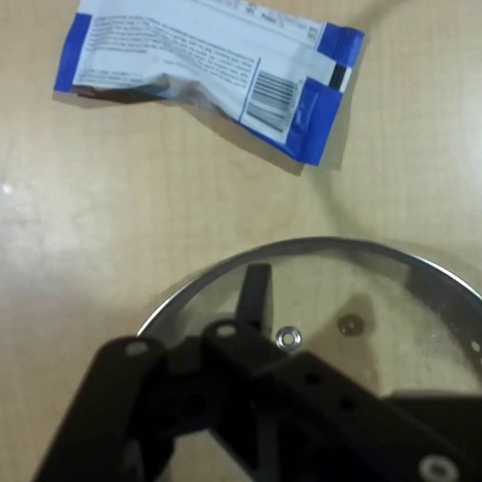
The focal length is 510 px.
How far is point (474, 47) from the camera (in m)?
0.257
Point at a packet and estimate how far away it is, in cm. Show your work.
Position in the image: (184, 43)
Endpoints: (73, 21), (341, 99)
Apparent span = √((341 - 73)² + (99 - 21)²) = 279 px
Real span ≈ 13.7 cm
Distance from the camera = focal length × real span / apparent span = 510 × 13.7 / 279 = 25.0 cm
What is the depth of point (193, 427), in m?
0.116
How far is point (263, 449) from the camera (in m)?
0.098
